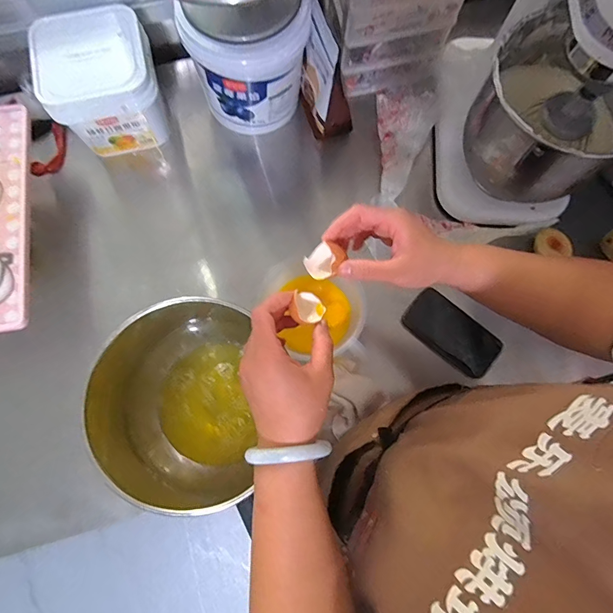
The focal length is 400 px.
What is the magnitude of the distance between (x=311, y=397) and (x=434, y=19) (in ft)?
2.172

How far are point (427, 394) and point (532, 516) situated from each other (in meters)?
0.258

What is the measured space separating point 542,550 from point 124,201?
2.879 feet

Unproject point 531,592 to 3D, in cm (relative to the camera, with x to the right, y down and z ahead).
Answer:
(12.9, 16.4, 22.8)

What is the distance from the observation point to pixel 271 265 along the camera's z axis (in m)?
0.676

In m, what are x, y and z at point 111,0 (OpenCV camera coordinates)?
(-0.311, -0.489, 0.634)

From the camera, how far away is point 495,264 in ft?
1.325

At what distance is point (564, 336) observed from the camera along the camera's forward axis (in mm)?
400

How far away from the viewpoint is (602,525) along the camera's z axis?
20.9 centimetres

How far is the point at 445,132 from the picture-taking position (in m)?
0.704

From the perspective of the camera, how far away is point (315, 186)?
0.938m

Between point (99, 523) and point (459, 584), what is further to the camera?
point (99, 523)

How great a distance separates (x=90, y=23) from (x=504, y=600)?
864 mm

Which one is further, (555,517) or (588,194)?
(588,194)

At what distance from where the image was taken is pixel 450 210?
27.78 inches

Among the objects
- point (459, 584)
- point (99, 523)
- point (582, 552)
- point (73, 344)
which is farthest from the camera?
point (73, 344)

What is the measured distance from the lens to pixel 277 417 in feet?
1.121

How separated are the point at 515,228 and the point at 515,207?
3.6cm

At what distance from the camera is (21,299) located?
557 mm

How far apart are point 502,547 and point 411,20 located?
738 mm

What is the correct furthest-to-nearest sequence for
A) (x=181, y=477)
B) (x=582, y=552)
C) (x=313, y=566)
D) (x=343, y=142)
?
1. (x=343, y=142)
2. (x=181, y=477)
3. (x=313, y=566)
4. (x=582, y=552)

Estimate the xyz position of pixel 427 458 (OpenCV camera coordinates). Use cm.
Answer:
(10.5, 13.3, 34.6)

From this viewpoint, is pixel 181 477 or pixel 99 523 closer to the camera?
pixel 181 477
